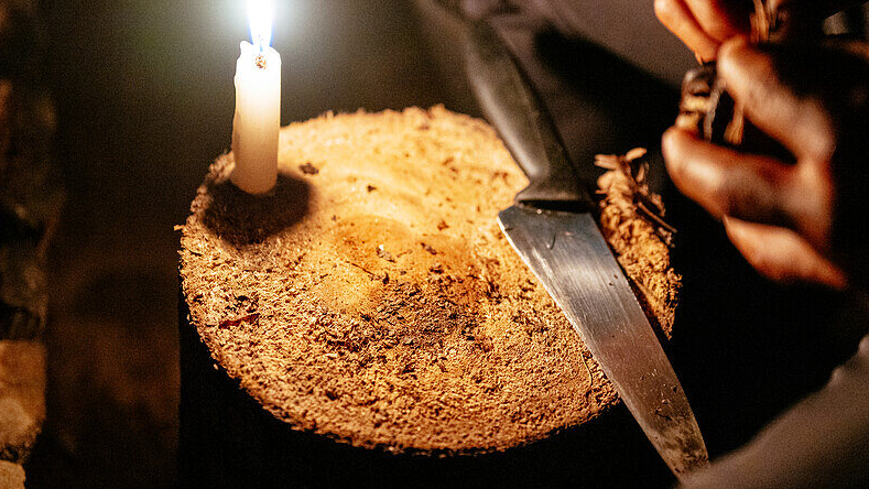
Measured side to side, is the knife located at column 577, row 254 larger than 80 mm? no
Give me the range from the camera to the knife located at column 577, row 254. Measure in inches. It's roughly 17.3 in from the lens.
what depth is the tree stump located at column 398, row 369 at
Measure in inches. Around 15.6 in.
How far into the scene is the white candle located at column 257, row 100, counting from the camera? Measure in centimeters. The white candle located at column 257, row 100 sits about 40.7 cm away.
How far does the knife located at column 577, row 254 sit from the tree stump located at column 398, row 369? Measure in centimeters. 11.5 cm or so.
